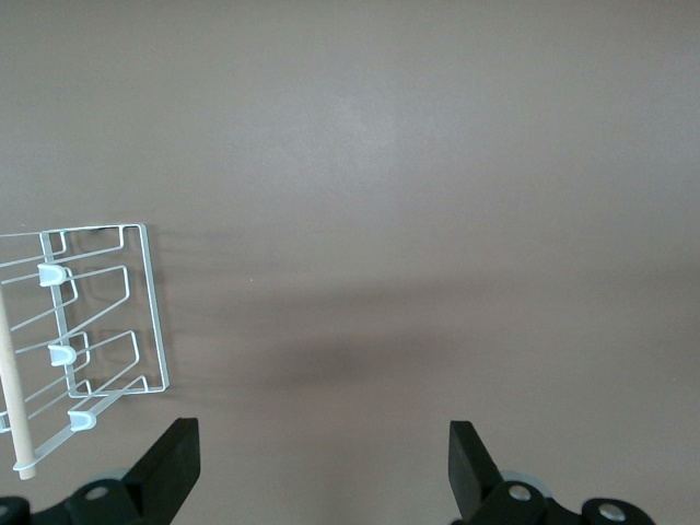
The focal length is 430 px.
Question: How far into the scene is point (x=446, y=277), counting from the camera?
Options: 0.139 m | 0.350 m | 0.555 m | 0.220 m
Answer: 0.555 m

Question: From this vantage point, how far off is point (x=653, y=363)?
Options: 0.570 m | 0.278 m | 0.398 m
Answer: 0.570 m

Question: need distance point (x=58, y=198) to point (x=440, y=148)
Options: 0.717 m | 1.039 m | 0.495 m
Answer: 0.495 m

